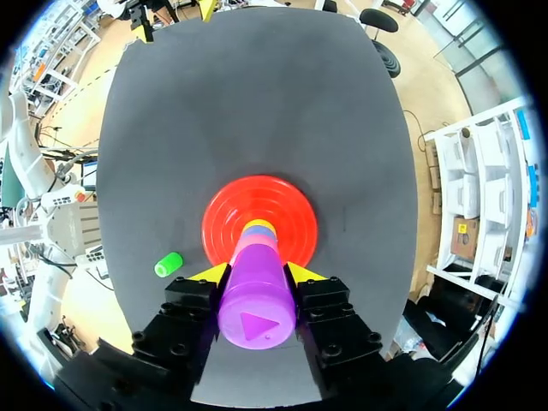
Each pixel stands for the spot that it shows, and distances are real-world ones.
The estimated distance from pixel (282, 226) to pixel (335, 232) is 0.09 metres.
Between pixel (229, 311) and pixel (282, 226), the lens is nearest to pixel (229, 311).
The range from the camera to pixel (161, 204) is 0.27 metres.
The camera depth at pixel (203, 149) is 0.27 metres.
